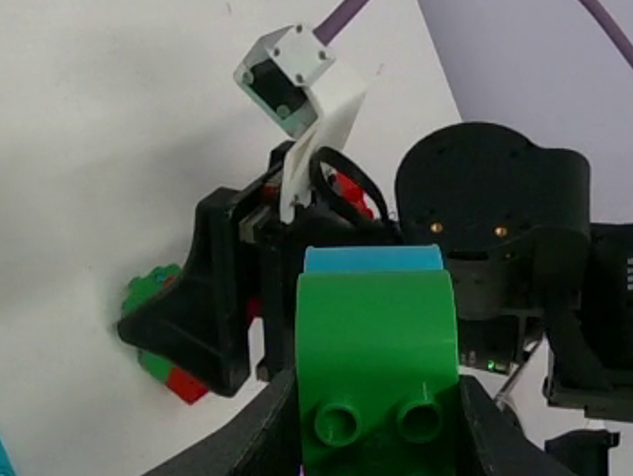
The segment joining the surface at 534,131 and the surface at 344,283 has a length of 67 cm.
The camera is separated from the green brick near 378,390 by 13 cm.
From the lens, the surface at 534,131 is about 76 cm away.
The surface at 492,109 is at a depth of 78 cm.
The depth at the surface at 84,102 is 42 cm.
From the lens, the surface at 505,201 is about 24 cm away.
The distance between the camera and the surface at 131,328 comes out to 38 cm.
